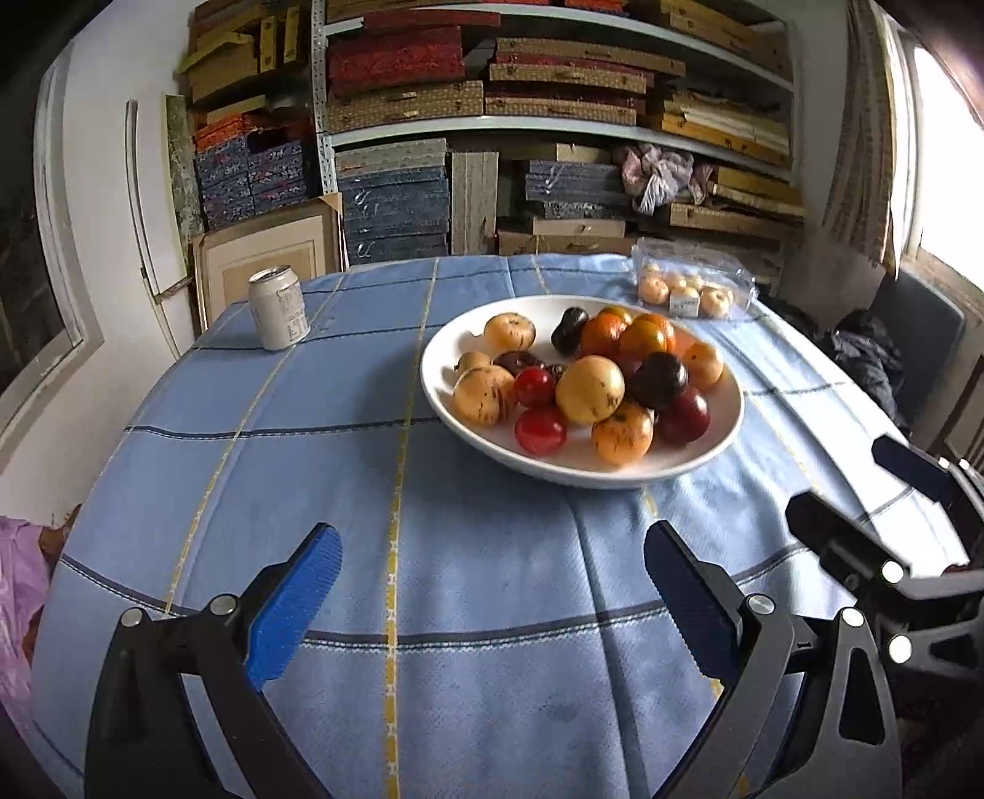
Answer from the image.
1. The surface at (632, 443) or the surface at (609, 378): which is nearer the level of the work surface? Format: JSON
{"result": "surface at (632, 443)"}
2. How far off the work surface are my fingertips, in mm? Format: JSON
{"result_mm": 76}
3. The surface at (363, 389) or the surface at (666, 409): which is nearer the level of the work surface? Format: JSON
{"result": "surface at (363, 389)"}
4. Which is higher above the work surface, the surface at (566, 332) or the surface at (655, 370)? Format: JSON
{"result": "surface at (655, 370)"}
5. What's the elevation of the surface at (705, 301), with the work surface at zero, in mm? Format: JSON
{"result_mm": 18}
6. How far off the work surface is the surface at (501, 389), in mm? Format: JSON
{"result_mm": 39}
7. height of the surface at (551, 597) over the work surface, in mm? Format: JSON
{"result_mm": 0}
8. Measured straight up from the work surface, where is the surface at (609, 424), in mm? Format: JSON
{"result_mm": 35}
